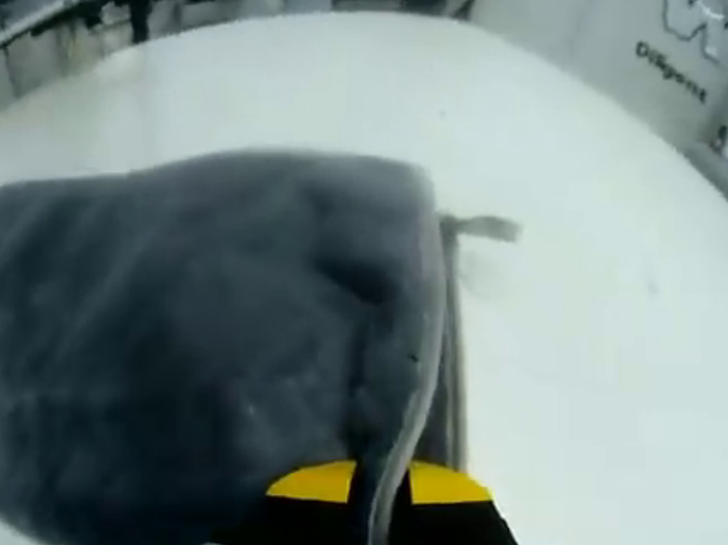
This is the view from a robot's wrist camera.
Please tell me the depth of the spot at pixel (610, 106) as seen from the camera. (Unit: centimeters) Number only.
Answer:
56.2
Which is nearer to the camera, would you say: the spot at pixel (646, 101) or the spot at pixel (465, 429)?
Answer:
spot at pixel (465, 429)
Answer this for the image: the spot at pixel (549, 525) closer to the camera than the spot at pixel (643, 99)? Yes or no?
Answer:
yes
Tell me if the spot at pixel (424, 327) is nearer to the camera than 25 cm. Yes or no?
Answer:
yes
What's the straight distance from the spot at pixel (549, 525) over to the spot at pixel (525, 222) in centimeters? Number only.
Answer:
19.0
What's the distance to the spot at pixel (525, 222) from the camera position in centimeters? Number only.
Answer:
23.4
